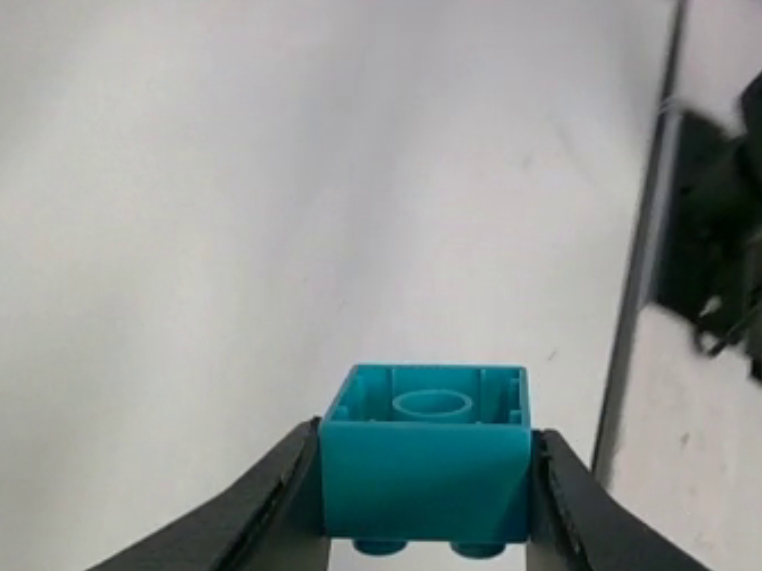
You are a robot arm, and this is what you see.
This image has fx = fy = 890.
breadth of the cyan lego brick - 3.0 centimeters.
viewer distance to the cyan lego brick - 12.9 centimeters.
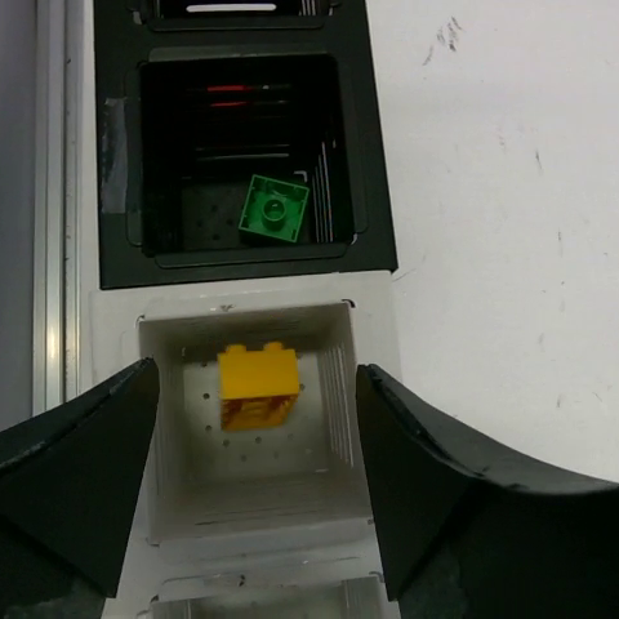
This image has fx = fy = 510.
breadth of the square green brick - 3.2 centimeters.
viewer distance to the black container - 21.5 centimeters.
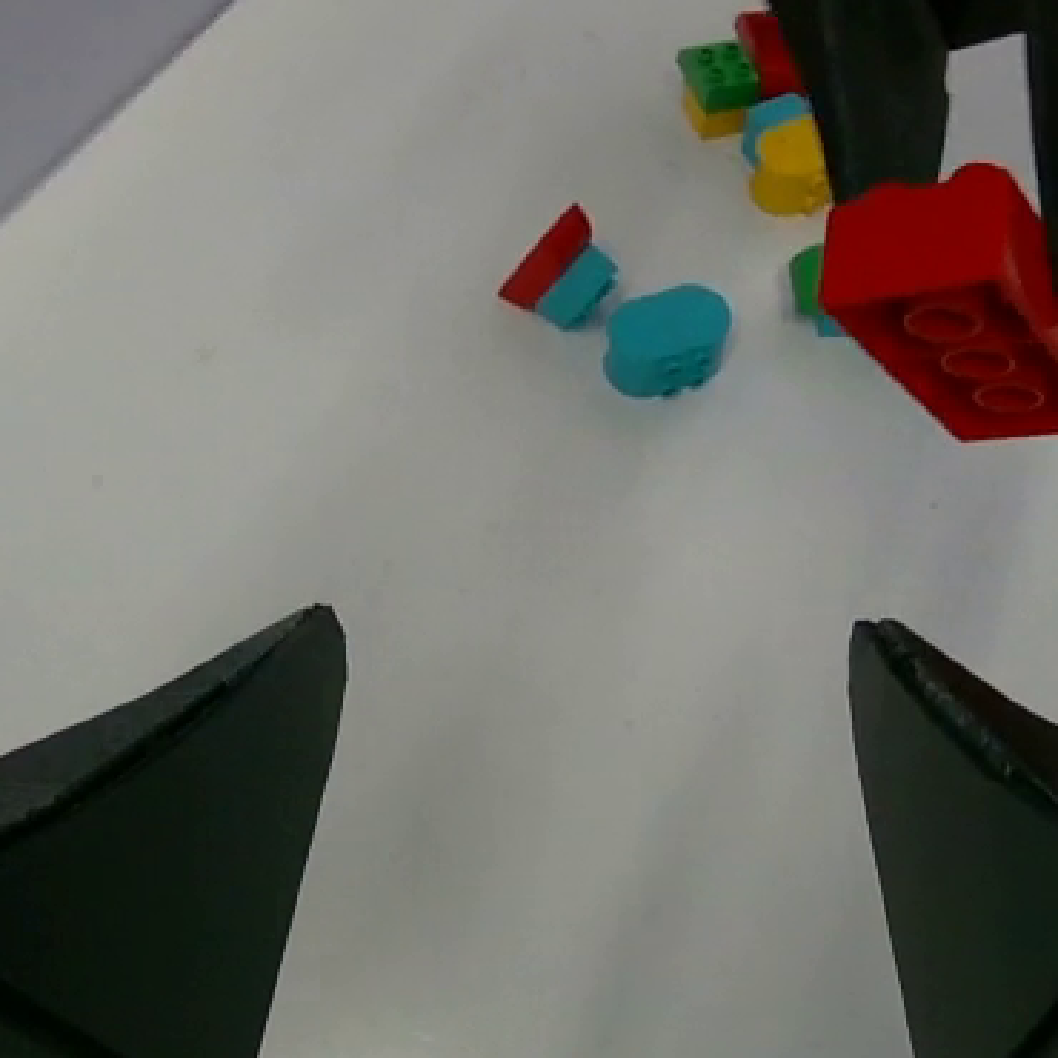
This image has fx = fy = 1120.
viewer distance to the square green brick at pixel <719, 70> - 62.8 centimeters.
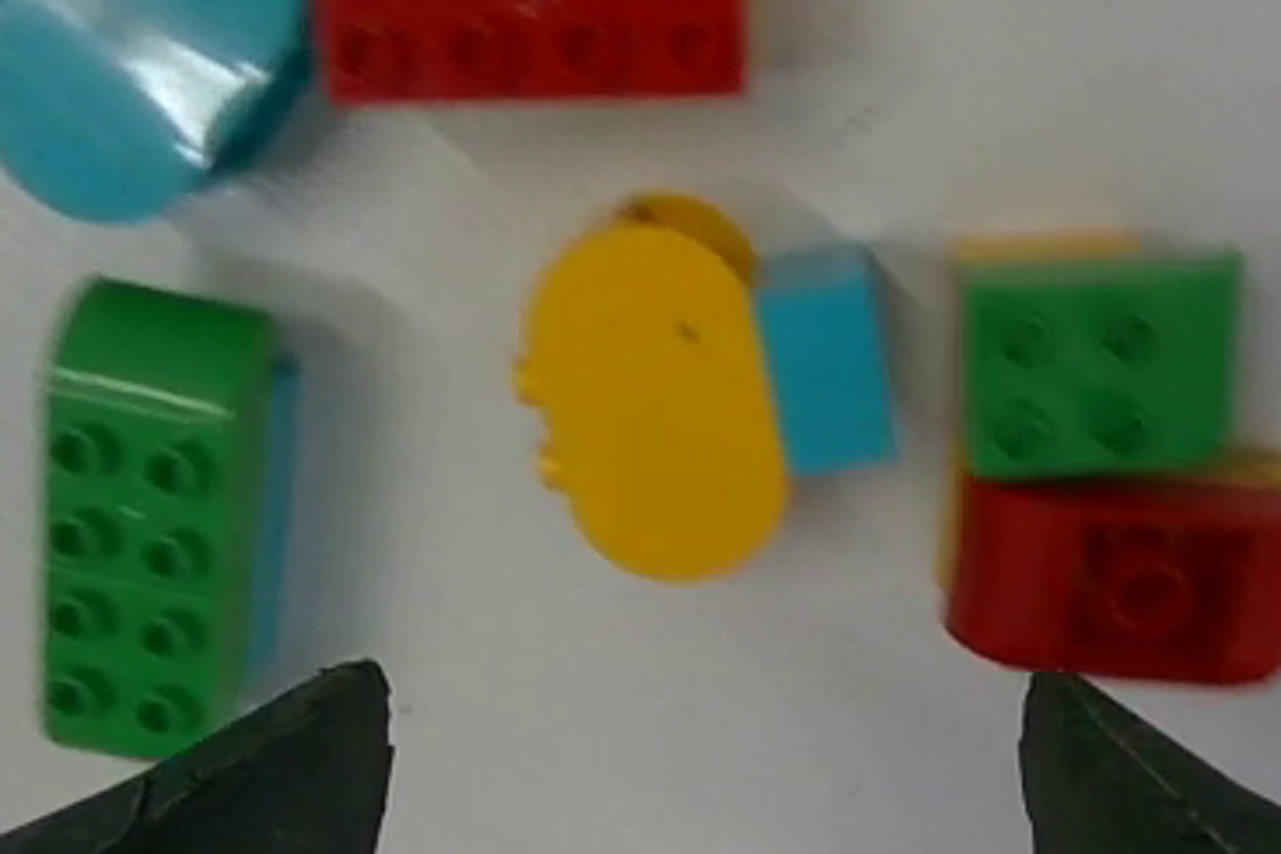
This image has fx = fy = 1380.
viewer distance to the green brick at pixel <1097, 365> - 21.6 centimeters.
